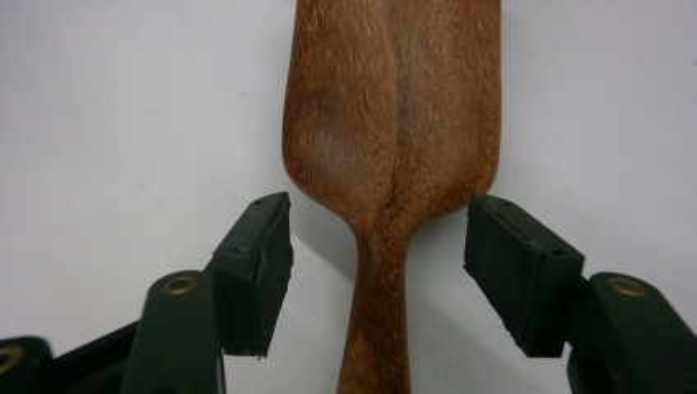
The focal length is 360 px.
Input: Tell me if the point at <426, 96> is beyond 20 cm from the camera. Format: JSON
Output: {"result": false}
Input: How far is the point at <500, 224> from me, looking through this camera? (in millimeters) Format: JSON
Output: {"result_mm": 83}
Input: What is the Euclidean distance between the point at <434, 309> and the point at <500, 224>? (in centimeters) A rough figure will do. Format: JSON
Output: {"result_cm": 7}
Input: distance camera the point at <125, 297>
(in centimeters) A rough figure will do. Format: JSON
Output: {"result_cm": 15}
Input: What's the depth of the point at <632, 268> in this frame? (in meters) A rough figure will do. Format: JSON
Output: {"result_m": 0.14}
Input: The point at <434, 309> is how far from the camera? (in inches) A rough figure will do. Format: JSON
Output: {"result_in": 6}
